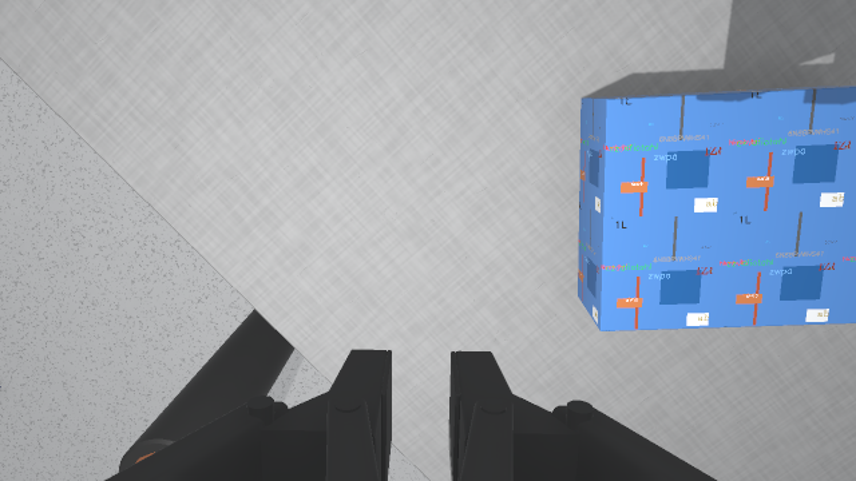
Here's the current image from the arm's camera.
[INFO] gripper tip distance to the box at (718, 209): 36.2 cm
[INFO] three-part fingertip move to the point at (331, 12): Left by 7.6 cm, up by 13.6 cm, forward by 38.2 cm
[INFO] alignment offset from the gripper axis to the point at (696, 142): Right by 19.2 cm, up by 3.7 cm
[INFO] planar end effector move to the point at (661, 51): Right by 19.3 cm, up by 10.5 cm
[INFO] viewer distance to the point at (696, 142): 40.7 cm
